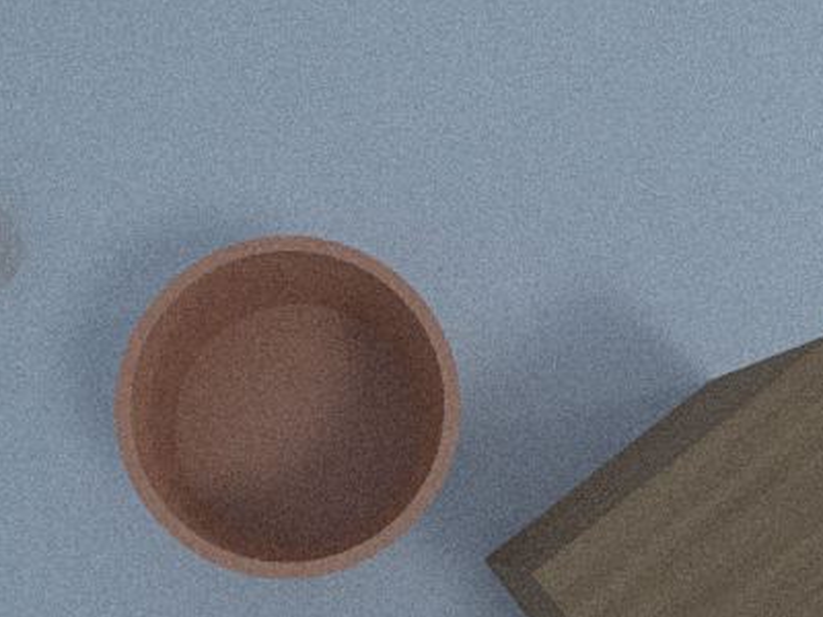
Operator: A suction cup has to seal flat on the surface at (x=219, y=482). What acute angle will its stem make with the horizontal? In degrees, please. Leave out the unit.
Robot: 90
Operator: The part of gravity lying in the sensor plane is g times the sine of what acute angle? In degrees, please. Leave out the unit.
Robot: 12
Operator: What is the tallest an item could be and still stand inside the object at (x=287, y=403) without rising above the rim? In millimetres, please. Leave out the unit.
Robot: 55
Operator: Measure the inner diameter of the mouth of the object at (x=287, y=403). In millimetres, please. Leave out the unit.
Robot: 78
